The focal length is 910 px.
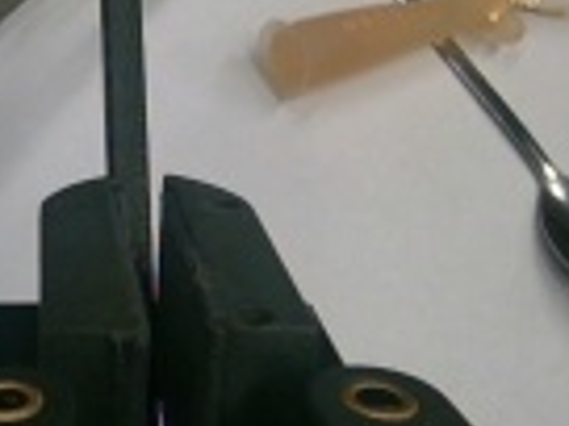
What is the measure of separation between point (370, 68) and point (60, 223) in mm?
180

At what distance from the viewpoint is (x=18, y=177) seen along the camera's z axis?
0.213 m

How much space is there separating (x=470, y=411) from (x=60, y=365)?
158 millimetres

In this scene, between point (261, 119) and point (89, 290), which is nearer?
point (89, 290)

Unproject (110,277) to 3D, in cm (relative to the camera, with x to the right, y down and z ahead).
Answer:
(-1.7, 0.6, 8.7)

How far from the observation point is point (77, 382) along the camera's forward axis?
78mm

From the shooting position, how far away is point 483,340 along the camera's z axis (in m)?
0.232

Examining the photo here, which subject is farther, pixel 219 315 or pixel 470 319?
pixel 470 319

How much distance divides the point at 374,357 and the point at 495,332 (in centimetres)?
3.3

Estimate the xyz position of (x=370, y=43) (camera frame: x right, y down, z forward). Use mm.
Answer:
(21, -46, 256)

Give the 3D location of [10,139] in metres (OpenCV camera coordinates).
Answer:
(-0.067, -0.018, 0.217)

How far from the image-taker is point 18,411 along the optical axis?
0.229 feet

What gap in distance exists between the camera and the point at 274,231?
22.9cm

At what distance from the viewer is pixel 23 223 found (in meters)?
0.207

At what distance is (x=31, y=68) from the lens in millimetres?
230

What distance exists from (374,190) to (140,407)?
169 millimetres

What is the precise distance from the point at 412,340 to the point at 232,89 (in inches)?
3.12

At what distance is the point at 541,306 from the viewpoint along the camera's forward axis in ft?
0.796

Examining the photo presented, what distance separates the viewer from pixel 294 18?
0.269 meters

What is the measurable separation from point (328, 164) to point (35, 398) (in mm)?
178
